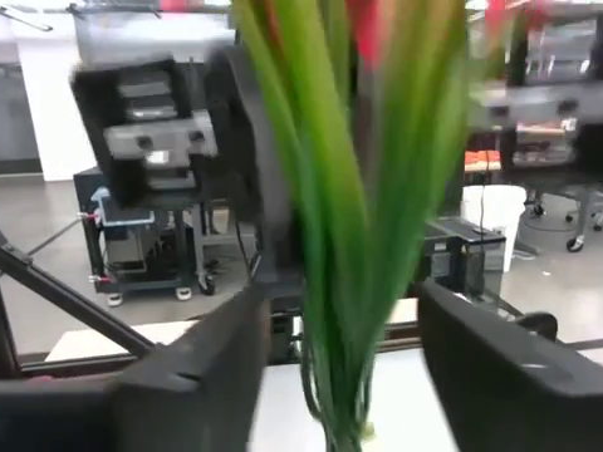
> in the picture how much farther away the surface at (x=516, y=201) is than the surface at (x=430, y=270)
Roughly is fine.
23 in
> Does the surface at (x=493, y=324) sit beyond the 4 in mark from the camera? True or false?
False
> Measured from the camera, is the surface at (x=210, y=73) farther than the surface at (x=597, y=317)? True or false?
False
> What's the depth to the surface at (x=593, y=52)? Roughly is fine.
5 in
